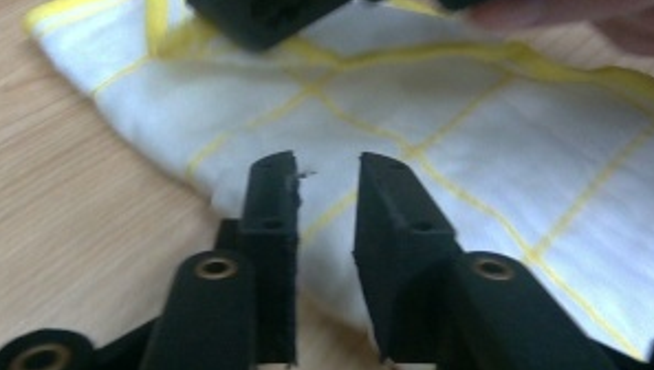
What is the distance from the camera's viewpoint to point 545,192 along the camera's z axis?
0.154 meters

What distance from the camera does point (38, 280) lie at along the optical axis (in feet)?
0.417

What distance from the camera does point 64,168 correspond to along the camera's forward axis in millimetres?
147

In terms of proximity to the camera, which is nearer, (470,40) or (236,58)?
(236,58)

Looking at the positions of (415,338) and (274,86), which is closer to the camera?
(415,338)

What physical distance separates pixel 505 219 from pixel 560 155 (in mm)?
38

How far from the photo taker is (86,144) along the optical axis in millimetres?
152

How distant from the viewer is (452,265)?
0.073 m

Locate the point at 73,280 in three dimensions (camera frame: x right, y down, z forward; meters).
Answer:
(-0.071, 0.027, 0.129)

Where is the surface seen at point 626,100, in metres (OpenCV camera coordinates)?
(0.106, -0.030, 0.179)

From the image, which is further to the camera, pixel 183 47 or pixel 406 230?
pixel 183 47

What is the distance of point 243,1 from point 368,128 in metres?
0.060

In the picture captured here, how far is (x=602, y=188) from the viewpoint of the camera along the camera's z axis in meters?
0.160

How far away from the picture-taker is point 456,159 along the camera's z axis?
158 mm

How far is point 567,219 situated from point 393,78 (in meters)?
0.074

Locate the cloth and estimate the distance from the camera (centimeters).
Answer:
(496,146), 16.4 centimeters

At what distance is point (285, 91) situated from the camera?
0.542 ft
